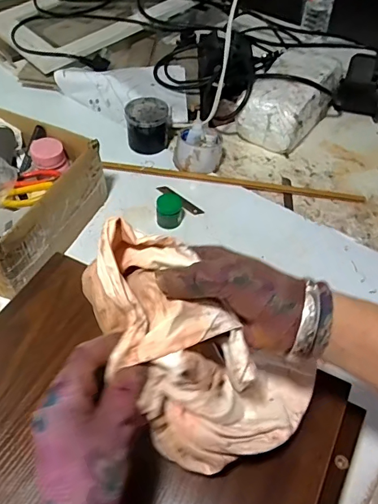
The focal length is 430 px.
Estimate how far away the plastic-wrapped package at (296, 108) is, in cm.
86.6
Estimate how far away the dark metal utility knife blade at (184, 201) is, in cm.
75.0
